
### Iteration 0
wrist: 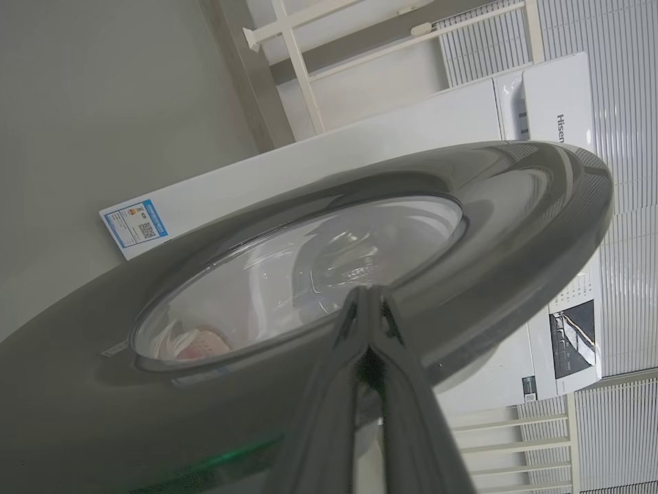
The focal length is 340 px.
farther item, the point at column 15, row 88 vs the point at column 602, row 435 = The point at column 602, row 435
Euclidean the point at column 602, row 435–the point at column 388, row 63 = 200.5 cm
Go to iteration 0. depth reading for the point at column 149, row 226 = 60.5 cm
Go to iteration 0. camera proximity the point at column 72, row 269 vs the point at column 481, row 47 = The point at column 72, row 269

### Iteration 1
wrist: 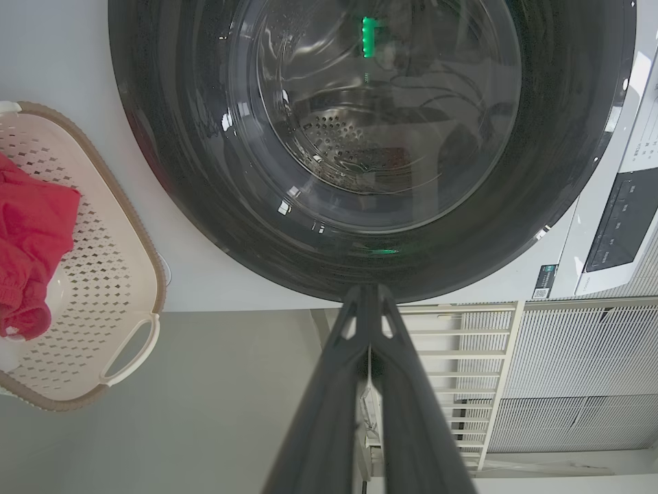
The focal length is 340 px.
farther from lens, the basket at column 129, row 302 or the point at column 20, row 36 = The basket at column 129, row 302
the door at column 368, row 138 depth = 39.7 cm
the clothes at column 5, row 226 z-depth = 32.6 cm
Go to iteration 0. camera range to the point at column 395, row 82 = 106.1 cm
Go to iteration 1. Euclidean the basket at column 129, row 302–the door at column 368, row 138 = 38.6 cm
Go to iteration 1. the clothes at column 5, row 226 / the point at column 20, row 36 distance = 20.4 cm
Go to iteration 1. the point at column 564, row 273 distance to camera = 44.8 cm
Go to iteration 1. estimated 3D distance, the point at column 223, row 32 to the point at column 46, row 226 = 26.7 cm
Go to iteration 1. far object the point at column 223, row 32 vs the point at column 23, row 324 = The point at column 23, row 324
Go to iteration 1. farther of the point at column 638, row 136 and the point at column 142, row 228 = The point at column 142, row 228
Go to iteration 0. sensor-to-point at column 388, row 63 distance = 103.9 cm
